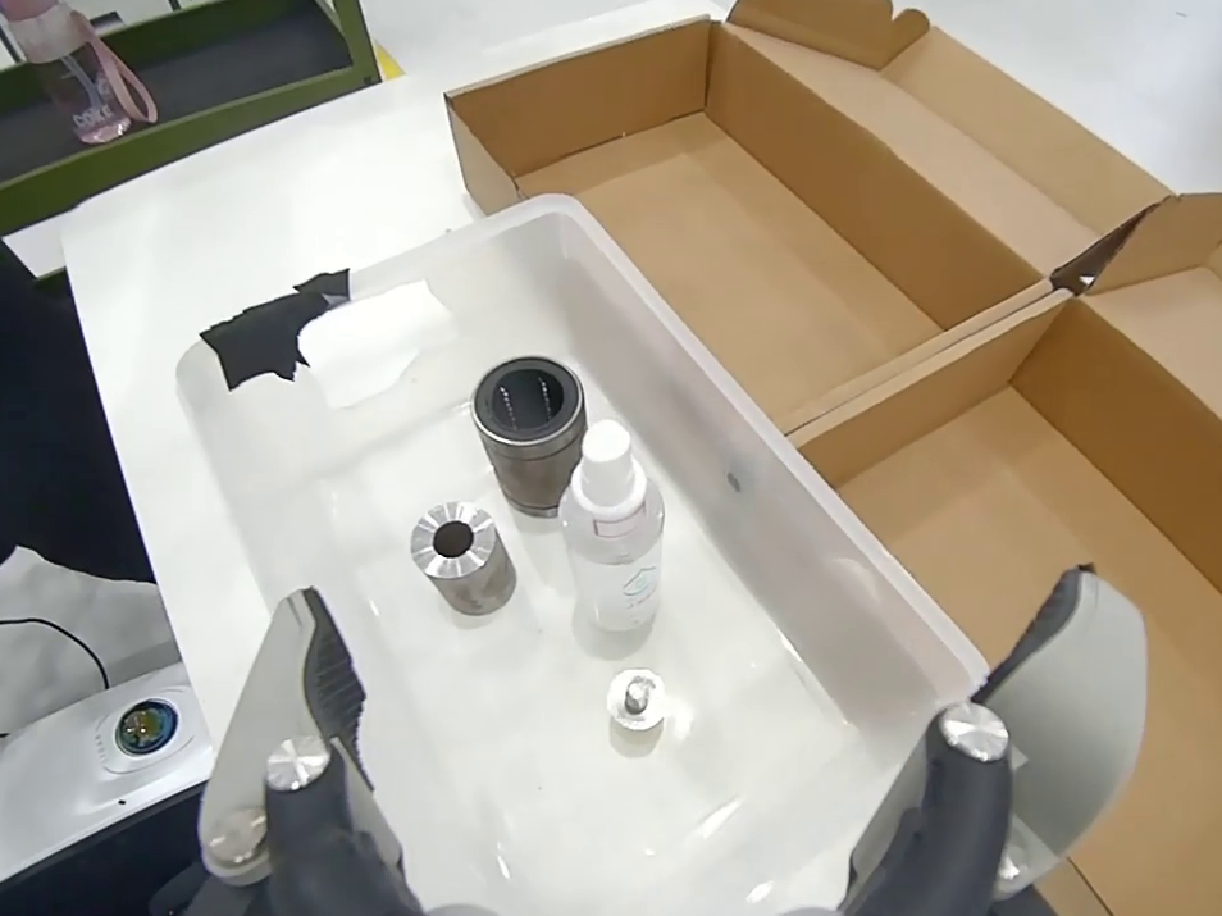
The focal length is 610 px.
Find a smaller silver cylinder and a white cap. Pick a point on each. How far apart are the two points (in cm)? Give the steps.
Smaller silver cylinder: pixel (459, 548), depth ≈ 27.7 cm
White cap: pixel (607, 446), depth ≈ 18.5 cm
Offset in the image plane ≈ 8.3 cm
Depth offset = 27.7 − 18.5 = 9.2 cm
Straight-line distance = √(offset in the image plane² + depth offset²) = √(8.3² + 9.2²) = 12.4 cm
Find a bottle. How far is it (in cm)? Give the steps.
Pixel: (612, 511)
Edge pixels: (561, 525), (662, 525)
Size in pixels = 662 − 561 = 101 px
Real size ≈ 3.6 cm
Distance = focal length × real size ÷ size in pixels = 610 × 3.6 ÷ 101 = 21.7 cm
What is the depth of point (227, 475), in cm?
23.2
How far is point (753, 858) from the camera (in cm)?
26.3
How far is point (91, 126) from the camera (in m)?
0.727
